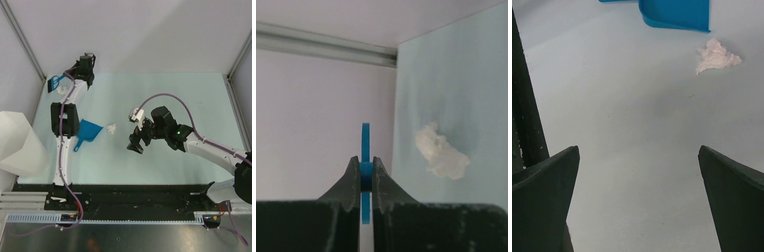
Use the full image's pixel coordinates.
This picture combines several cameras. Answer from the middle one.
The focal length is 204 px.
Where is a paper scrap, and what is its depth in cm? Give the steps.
Location: (441, 152)
Edge pixels: (417, 131), (461, 177)
Apparent size = sqrt((461 - 417)^2 + (177 - 131)^2) = 64 px
Real size: about 7.4 cm
Distance from the camera = focal length * real size / apparent size = 204 * 7.4 / 64 = 23.6 cm
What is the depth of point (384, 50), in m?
0.369
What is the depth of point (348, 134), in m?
0.383
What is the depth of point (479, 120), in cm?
21.1
